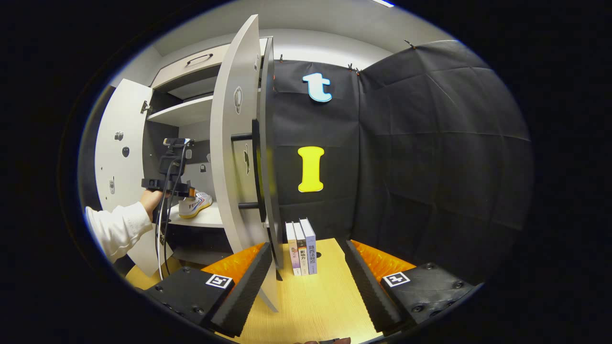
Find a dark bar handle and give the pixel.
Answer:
[256,169]

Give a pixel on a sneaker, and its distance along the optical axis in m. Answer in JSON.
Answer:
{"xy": [196, 204], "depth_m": 0.467}

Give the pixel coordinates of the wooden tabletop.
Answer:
[311,301]

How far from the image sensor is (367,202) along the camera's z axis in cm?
99.0

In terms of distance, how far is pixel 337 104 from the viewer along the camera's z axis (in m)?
0.94

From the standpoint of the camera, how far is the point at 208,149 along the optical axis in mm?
618

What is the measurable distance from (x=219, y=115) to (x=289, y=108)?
84.4 centimetres

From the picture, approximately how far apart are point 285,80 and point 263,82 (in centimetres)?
64.7

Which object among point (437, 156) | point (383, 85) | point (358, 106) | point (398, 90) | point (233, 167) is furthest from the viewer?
point (358, 106)

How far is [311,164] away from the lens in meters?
0.96

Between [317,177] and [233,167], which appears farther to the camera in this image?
[317,177]

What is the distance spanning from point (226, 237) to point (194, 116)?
0.65m

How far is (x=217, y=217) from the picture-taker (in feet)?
1.49

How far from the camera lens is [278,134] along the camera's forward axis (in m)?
0.88

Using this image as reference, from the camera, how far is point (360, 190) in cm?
104.1

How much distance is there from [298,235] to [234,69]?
0.61m

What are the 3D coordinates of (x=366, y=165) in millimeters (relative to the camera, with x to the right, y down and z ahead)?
(411, -84, 987)

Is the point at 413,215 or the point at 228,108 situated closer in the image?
the point at 228,108

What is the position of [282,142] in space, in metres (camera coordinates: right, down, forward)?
(-0.145, -0.228, 0.895)

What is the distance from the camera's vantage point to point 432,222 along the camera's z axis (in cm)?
53.9
